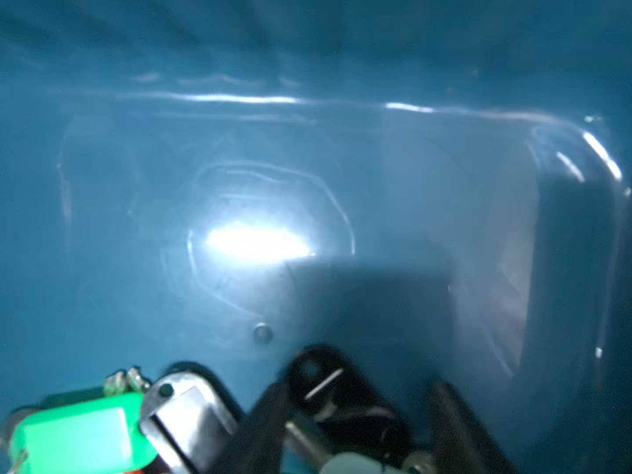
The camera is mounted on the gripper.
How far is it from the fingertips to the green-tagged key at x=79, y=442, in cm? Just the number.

9.5

